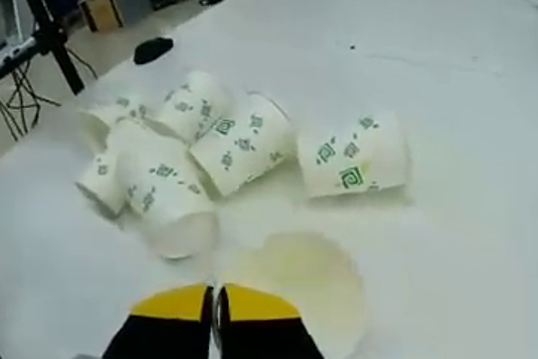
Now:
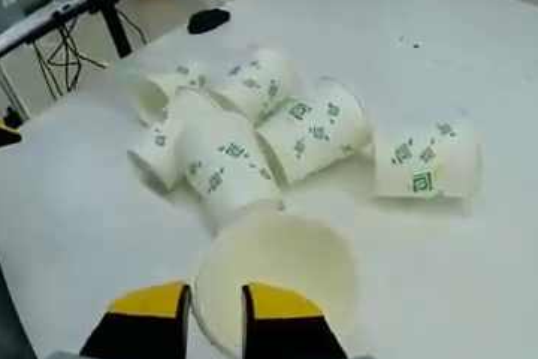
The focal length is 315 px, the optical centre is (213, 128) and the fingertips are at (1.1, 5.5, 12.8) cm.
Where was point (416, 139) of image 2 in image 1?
[339, 137]
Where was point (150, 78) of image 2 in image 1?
[93, 113]
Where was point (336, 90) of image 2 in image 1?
[260, 102]
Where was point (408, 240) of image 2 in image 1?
[347, 234]
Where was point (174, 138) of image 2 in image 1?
[113, 166]
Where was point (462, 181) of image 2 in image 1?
[393, 170]
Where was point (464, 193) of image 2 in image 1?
[399, 182]
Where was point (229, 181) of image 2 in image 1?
[160, 200]
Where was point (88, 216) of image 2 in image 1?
[49, 247]
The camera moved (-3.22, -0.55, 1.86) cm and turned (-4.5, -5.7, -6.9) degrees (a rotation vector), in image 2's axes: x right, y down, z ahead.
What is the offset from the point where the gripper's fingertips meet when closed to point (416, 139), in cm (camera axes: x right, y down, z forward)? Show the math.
Match in image 1: (339, 137)
Lens distortion: too large to triangulate
Depth by eye ≈ 19.6 cm
Right of the camera ≈ 15.0 cm
Down from the camera ≈ 0.8 cm
Offset = (right, down, depth) - fingertips = (15.0, 0.8, 19.6) - (1.1, 5.5, 12.8) = (13.9, -4.7, 6.8) cm
Would the fingertips close on that exact spot? no
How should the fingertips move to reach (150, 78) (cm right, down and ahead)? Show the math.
Match in image 1: (93, 113)
Lens distortion: too large to triangulate
Depth by eye ≈ 34.3 cm
Right of the camera ≈ -7.0 cm
Down from the camera ≈ -5.6 cm
Offset = (right, down, depth) - fingertips = (-7.0, -5.6, 34.3) - (1.1, 5.5, 12.8) = (-8.1, -11.1, 21.5) cm
Would the fingertips close on that exact spot? no
